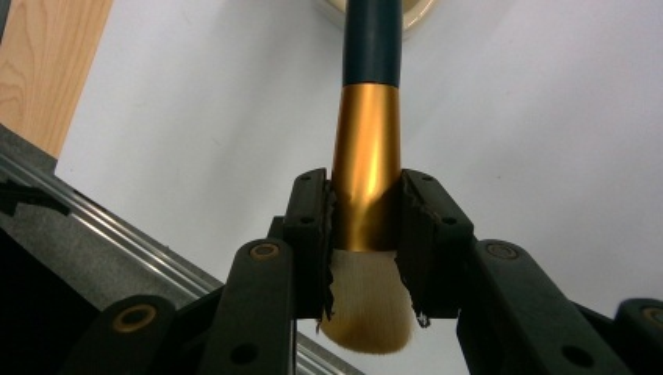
From where the picture was taken, the spot at x=133, y=307 is about 6.0 centimetres away.
Of the pair the spot at x=63, y=255 and the spot at x=546, y=16, the one farther out is the spot at x=63, y=255.
The estimated distance from the spot at x=538, y=14 to the spot at x=133, y=307 is 27.6 centimetres.
